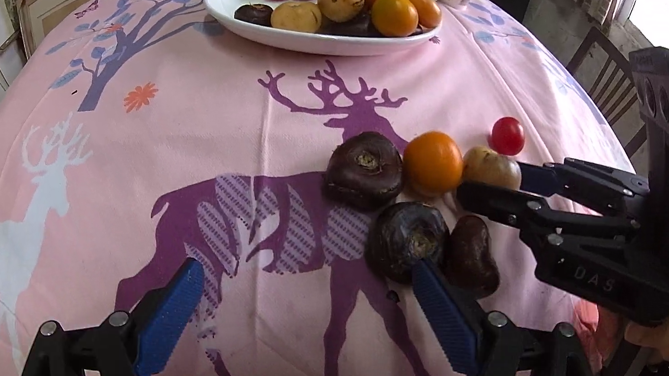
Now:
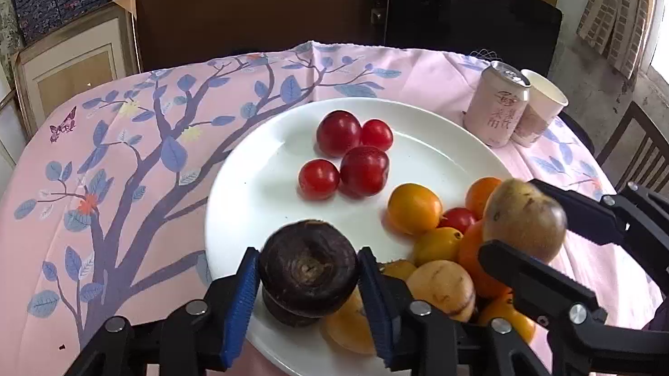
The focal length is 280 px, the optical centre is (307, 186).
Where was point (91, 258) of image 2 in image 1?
[114, 45]
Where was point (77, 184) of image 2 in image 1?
[104, 25]
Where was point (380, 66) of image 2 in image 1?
out of view
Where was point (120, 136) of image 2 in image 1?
out of view
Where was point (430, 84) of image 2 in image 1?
out of view
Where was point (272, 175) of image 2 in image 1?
out of view
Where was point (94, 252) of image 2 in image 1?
[117, 42]
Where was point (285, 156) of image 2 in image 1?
out of view
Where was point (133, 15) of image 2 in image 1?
out of view
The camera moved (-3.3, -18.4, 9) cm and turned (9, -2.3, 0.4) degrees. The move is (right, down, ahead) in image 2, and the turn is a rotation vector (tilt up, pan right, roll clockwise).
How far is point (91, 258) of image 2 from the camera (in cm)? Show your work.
Match in image 1: (114, 45)
Lens distortion: too large to triangulate
Depth by eye ≈ 17.9 cm
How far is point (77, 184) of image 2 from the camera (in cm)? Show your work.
Match in image 1: (104, 25)
Lens distortion: too large to triangulate
Depth by eye ≈ 22.8 cm
